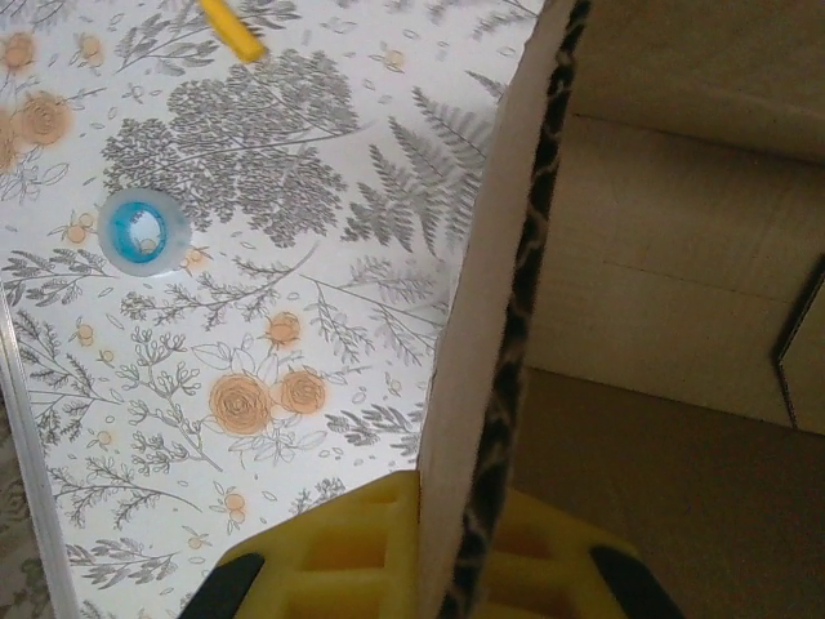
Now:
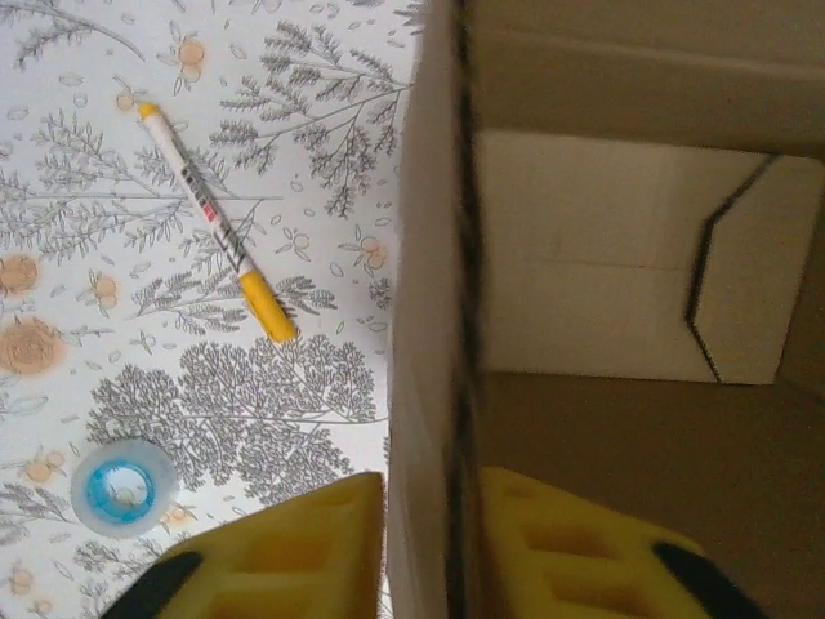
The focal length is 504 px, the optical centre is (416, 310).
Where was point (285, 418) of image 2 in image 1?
[272, 143]
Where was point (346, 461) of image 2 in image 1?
[337, 177]
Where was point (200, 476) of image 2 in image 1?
[207, 216]
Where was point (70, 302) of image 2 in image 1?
[65, 68]
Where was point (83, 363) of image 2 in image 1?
[88, 124]
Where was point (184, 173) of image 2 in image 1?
out of view
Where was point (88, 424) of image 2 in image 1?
[104, 183]
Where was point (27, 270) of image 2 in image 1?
[25, 44]
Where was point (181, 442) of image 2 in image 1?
[184, 186]
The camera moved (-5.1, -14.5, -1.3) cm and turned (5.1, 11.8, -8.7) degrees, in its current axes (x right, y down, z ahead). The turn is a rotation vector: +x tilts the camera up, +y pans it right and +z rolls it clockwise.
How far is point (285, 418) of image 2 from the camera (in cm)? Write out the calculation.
In image 1: (272, 143)
Lens distortion: small
Without the rotation = (272, 143) rotated by (-5.1, -11.8, 8.7) degrees = (183, 152)
Parallax in y = 152 - 418 = -266 px
Pixels from centre = 152 - 310 = -158 px
Depth = (focal length * move down - pixels from centre * move ahead) / parallax = (504 * (-14.5) - (-158) * (-1.3)) / (-266) = (-7308 - 205.4) / (-266) = -7513.4 / (-266) = 28.2 cm
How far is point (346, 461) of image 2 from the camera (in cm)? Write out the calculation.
In image 1: (337, 177)
Lens distortion: small
Without the rotation = (337, 177) rotated by (-5.1, -11.8, 8.7) degrees = (248, 200)
Parallax in y = 200 - 461 = -261 px
Pixels from centre = 200 - 310 = -110 px
Depth = (focal length * move down - pixels from centre * move ahead) / parallax = (504 * (-14.5) - (-110) * (-1.3)) / (-261) = (-7308 - 143) / (-261) = -7451 / (-261) = 28.5 cm
